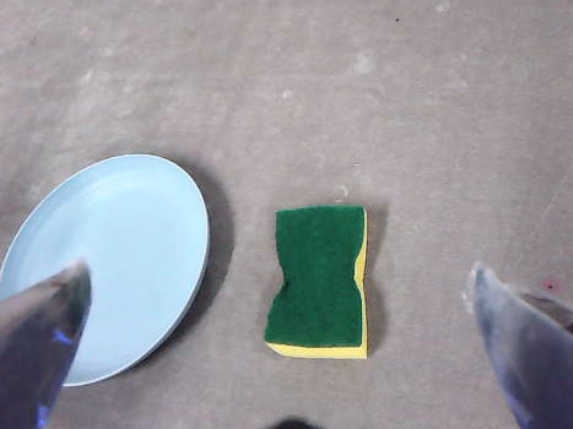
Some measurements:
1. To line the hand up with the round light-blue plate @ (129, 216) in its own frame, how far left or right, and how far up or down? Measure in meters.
0.137 m to the left and 0.143 m down.
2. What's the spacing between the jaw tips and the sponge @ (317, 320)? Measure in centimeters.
23.7 cm.
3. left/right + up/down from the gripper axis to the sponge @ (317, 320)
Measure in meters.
0.022 m to the right and 0.147 m down.
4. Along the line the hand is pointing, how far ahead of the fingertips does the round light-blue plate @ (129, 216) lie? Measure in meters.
0.330 m.
